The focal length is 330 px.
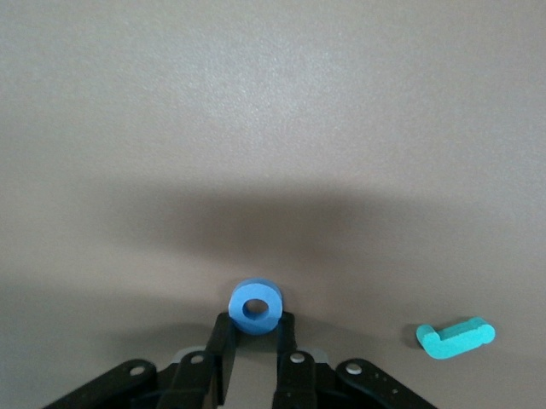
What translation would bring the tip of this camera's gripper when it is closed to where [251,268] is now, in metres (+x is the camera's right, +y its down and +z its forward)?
(-0.001, -0.034, -0.011)

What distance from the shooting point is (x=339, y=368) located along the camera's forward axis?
111mm

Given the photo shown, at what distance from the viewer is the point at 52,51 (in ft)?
0.454

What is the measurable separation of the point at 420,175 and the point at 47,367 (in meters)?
0.200

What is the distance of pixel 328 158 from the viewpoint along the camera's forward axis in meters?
0.145

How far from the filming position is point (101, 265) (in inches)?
6.03

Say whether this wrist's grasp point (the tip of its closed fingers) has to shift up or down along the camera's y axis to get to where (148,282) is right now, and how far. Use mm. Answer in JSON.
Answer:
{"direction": "up", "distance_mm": 27}

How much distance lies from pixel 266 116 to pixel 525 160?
0.380 ft

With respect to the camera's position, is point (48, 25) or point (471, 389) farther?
point (471, 389)

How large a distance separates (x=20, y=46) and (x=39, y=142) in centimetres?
4.0

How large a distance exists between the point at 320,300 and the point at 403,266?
4.1cm

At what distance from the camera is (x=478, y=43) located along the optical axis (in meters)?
0.137

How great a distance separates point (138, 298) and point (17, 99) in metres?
0.102

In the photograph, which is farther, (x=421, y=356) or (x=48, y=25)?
(x=421, y=356)

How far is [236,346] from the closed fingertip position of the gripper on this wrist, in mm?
11

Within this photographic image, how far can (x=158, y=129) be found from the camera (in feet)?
0.470

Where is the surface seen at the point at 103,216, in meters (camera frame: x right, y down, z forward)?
(-0.078, 0.004, 0.150)

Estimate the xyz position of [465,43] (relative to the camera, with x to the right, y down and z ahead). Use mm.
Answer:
(79, -69, 137)

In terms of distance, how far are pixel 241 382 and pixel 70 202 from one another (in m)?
0.117

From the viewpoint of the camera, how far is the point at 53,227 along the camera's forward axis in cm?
15.1

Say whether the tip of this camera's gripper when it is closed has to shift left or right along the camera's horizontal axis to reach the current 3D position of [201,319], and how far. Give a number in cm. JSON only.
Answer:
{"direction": "left", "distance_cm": 2.5}

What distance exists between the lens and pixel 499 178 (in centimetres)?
14.6

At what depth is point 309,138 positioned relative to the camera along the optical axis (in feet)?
0.471

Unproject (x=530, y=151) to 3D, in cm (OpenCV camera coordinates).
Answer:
(11.2, -2.5, 14.4)

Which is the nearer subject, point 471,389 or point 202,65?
point 202,65
